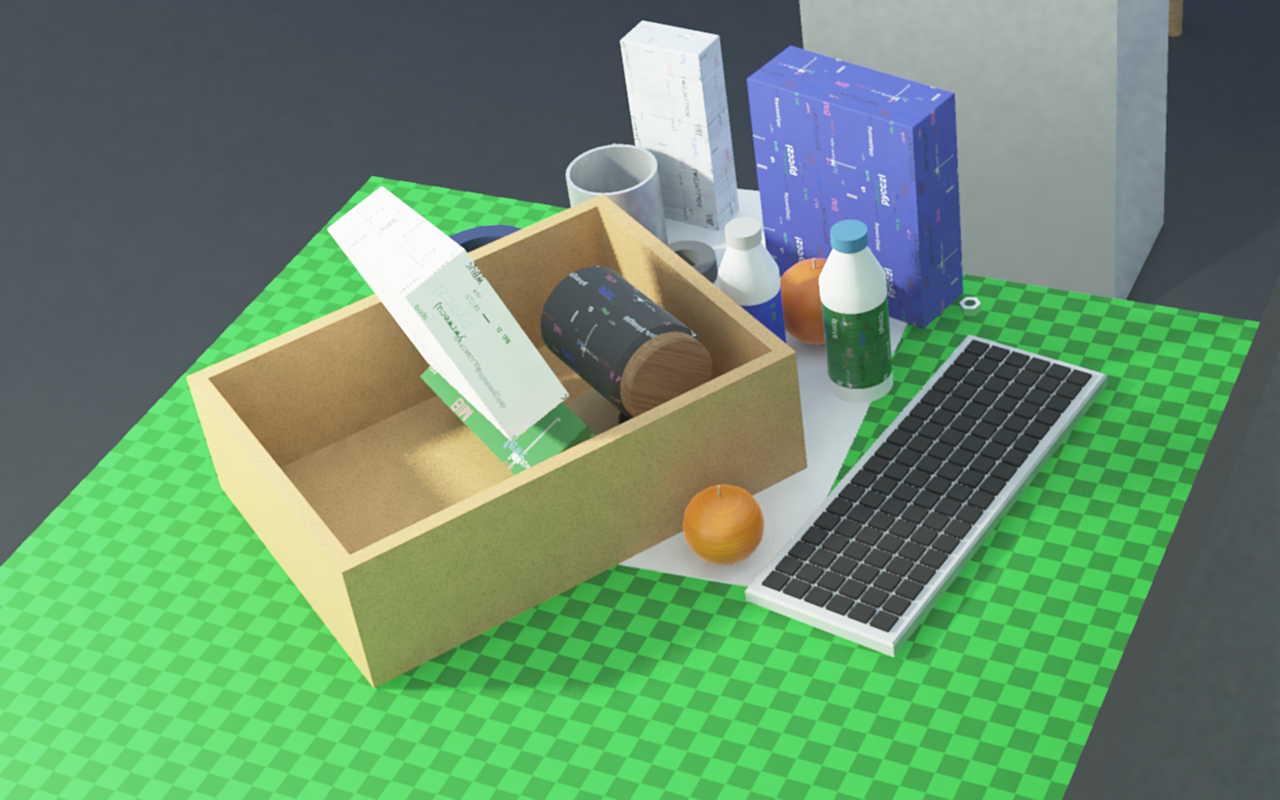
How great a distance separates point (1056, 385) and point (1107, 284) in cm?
152.6

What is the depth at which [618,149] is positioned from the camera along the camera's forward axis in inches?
82.19

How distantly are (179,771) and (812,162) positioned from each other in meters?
0.74

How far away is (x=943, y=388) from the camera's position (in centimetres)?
185.9

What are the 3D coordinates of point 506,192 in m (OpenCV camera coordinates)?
(-0.231, -0.360, 3.863)

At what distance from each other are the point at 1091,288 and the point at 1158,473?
1606 mm

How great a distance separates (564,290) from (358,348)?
0.616 feet

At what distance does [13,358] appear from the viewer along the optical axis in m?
3.66

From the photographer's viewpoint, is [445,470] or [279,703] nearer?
[279,703]

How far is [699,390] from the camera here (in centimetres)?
172.8

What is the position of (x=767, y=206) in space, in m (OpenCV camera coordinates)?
(0.114, -0.173, 1.994)

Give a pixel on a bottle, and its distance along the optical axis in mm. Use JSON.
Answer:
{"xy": [855, 317], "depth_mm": 1826}

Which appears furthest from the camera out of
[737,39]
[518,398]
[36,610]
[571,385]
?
[737,39]

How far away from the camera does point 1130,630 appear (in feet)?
5.38

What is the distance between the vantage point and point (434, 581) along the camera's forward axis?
166.7 cm

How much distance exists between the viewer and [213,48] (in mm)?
4411

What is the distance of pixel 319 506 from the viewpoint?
6.100 ft

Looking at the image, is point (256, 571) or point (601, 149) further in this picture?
point (601, 149)
